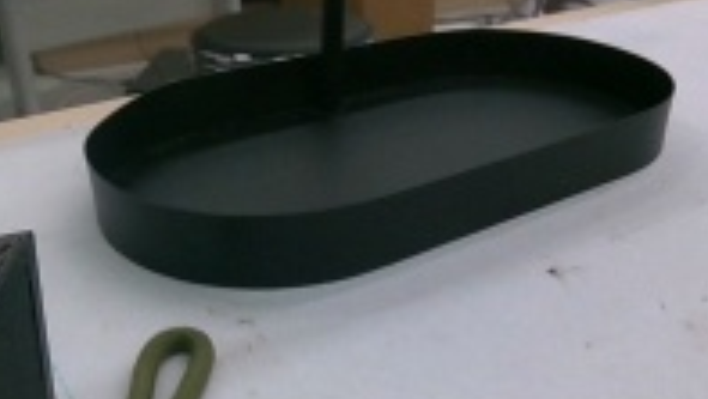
Between the tray at <382, 170> and pixel <569, 239>, how far is it? Answer in a sentence.

The vector from pixel <569, 239> to the tray at <382, 170> has a length of 0.096 meters.

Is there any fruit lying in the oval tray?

No, there is no fruit in the tray.

Kindly provide the distance between pixel <476, 185> and pixel <637, 332>. Answer in a sentence.

The direct distance between pixel <476, 185> and pixel <637, 332> works out to 0.083 meters.

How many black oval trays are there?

Just one.

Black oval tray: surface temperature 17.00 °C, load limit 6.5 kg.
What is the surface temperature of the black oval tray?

17.00 °C

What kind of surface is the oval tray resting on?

It rests on a pale, whitish tabletop with a few dark marks.

